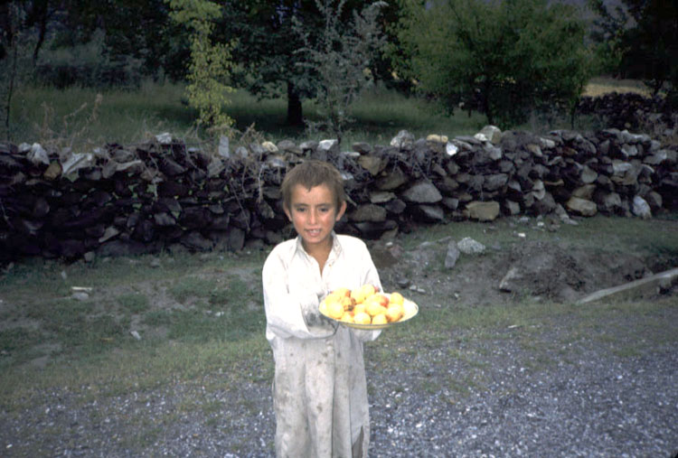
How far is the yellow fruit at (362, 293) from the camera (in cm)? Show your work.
Edges: (353, 299), (373, 285)
Physical span ≈ 10.7 cm
Span in pixels = √((373 − 353)² + (299 − 285)²) = 24 px
Focal length ≈ 550 px
Depth = focal length × physical span / span in pixels = 550 × 10.7 / 24 = 245.2 cm
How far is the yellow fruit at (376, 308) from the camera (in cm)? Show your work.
Edges: (364, 309), (386, 309)
Physical span ≈ 9.2 cm
Span in pixels = 386 − 364 = 22 px
Depth = focal length × physical span / span in pixels = 550 × 9.2 / 22 = 230.0 cm
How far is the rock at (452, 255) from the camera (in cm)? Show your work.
Edges: (455, 241), (448, 269)
Physical span ≈ 39.0 cm
Span in pixels = √((455 − 448)² + (269 − 241)²) = 29 px
Depth = focal length × physical span / span in pixels = 550 × 39.0 / 29 = 739.7 cm
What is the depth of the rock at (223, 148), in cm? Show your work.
Edges: (224, 134), (223, 157)
Physical span ≈ 31.7 cm
Span in pixels = √((224 − 223)² + (157 − 134)²) = 23 px
Depth = focal length × physical span / span in pixels = 550 × 31.7 / 23 = 758.0 cm
